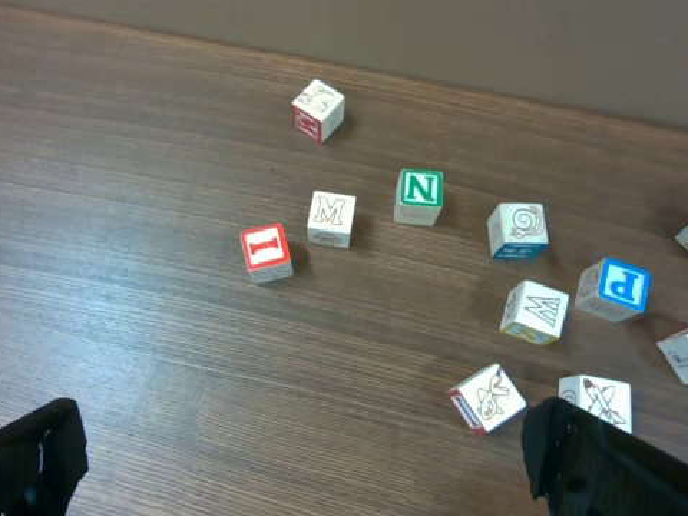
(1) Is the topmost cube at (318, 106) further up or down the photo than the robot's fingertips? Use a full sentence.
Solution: In the photo, the topmost cube at (318, 106) appears further up.
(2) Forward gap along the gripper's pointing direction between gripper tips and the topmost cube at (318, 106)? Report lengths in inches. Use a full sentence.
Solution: Ignoring sideways offset, the topmost cube at (318, 106) is ahead of the fingertips along the tool axis by 12 in.
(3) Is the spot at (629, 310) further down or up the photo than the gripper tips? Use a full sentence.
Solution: The spot at (629, 310) is further up in the photo.
